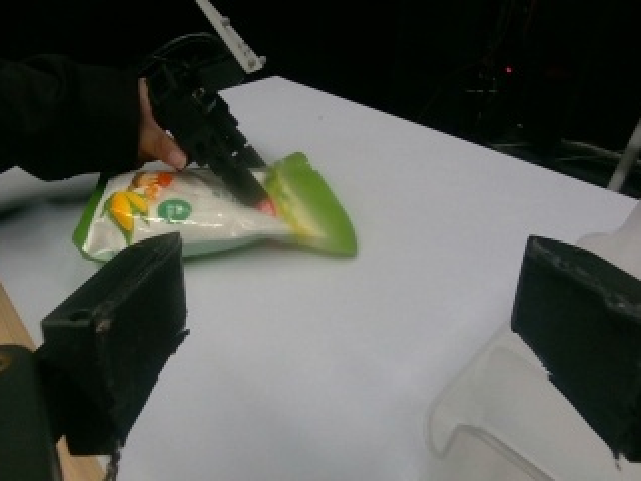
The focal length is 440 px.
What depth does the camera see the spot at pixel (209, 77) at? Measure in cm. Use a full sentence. The spot at pixel (209, 77) sits 34.7cm from the camera.
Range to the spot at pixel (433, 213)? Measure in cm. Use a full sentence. The spot at pixel (433, 213) lies at roughly 41.5cm from the camera.
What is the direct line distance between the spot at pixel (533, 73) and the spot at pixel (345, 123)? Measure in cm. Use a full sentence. The distance from the spot at pixel (533, 73) to the spot at pixel (345, 123) is 173.2cm.
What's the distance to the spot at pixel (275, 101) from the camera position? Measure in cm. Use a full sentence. Looking through the camera, the spot at pixel (275, 101) is about 66.1cm away.
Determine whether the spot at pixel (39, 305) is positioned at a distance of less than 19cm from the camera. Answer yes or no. No.
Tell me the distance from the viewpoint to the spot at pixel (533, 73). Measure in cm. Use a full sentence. The spot at pixel (533, 73) sits 194.6cm from the camera.
